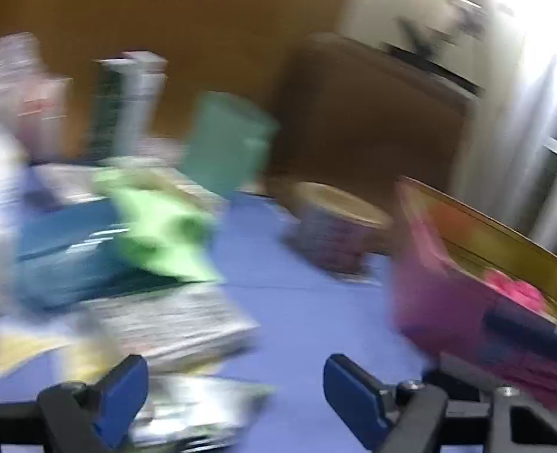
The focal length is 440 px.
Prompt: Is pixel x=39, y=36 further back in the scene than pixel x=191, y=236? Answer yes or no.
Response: Yes

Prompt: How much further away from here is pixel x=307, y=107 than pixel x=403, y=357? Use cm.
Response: 27.2

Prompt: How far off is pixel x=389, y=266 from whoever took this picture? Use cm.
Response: 44.3

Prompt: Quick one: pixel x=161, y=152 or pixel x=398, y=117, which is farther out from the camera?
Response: pixel x=398, y=117

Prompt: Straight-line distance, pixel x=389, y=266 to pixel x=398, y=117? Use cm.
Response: 28.3

